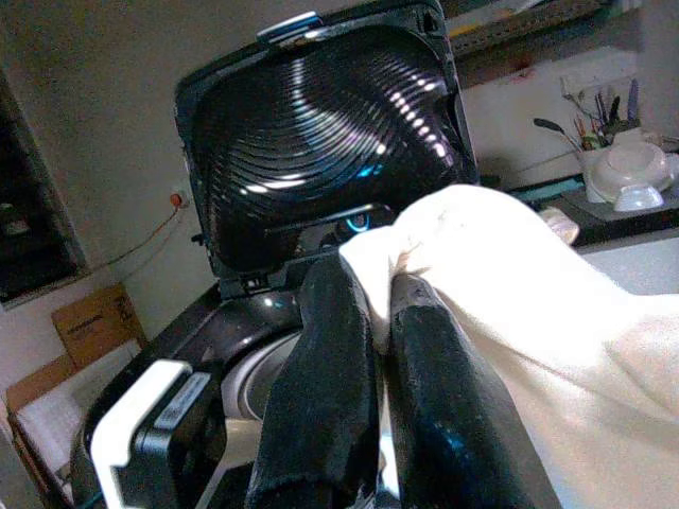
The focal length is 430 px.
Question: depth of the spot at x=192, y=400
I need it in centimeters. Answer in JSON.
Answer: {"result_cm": 15.5}

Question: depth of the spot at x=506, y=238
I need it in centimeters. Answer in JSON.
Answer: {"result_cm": 10.2}

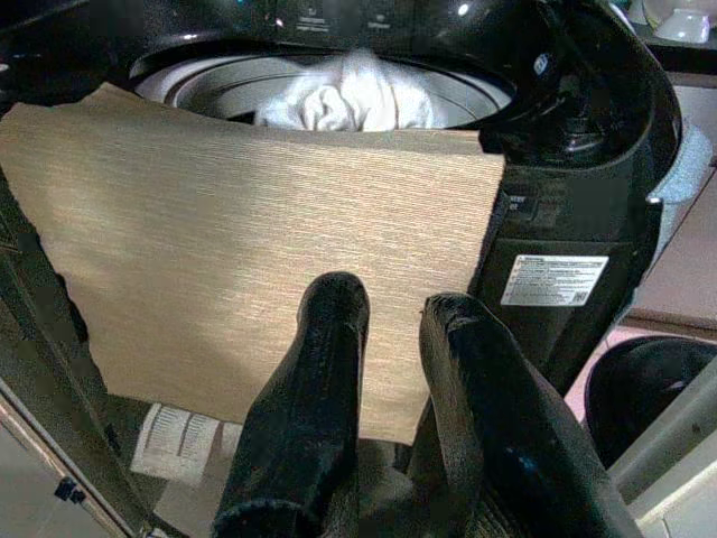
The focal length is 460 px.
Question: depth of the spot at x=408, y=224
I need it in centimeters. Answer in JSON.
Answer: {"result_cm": 28.9}

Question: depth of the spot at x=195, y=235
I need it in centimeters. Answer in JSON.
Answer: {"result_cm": 31.2}

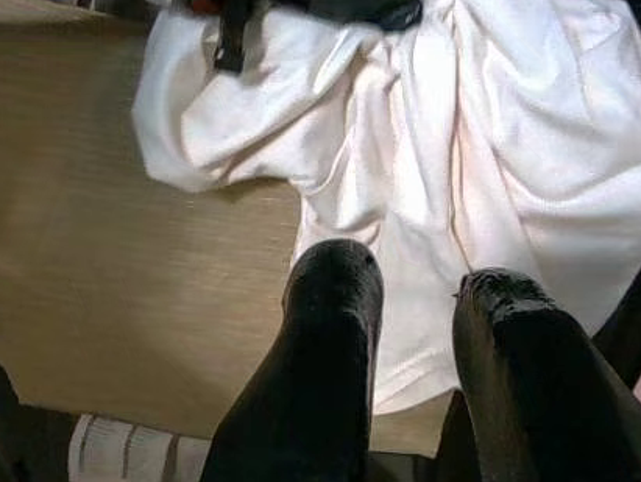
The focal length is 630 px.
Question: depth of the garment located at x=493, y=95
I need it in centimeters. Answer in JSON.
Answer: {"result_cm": 25.8}

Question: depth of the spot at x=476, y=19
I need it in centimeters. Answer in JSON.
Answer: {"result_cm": 25.7}

